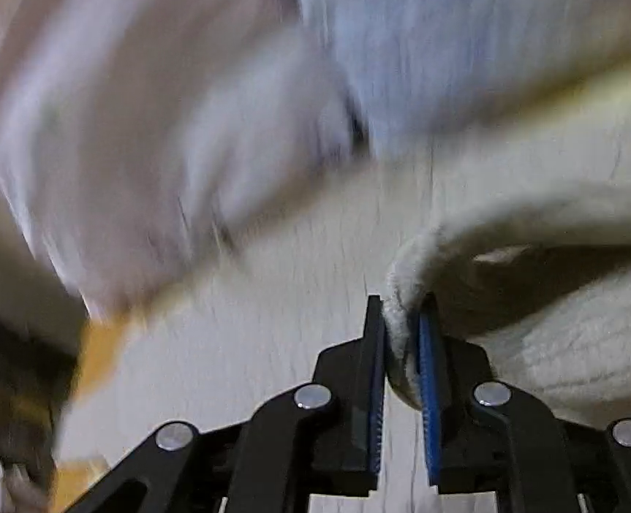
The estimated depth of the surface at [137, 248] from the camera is 41.1 cm.
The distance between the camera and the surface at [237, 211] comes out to 34.6 cm.
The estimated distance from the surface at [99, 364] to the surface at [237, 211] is 42.0 cm.
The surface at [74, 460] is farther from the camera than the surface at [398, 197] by 24.5 cm.
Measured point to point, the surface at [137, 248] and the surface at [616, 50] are 41.3 cm apart.
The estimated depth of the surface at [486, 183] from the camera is 22.4 cm.
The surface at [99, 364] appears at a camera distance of 60.4 cm.
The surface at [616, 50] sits 17.0 cm from the camera.
